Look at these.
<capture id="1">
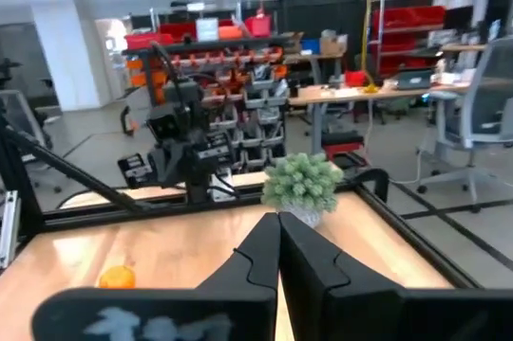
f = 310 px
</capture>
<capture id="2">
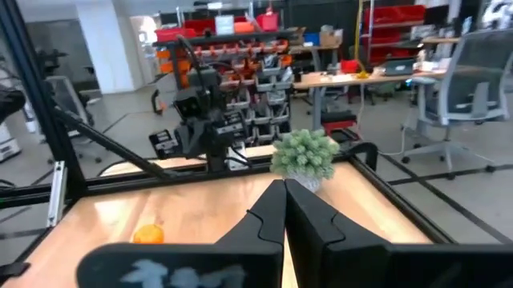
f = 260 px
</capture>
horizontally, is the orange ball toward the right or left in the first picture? left
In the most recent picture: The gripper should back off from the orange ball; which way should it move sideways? right
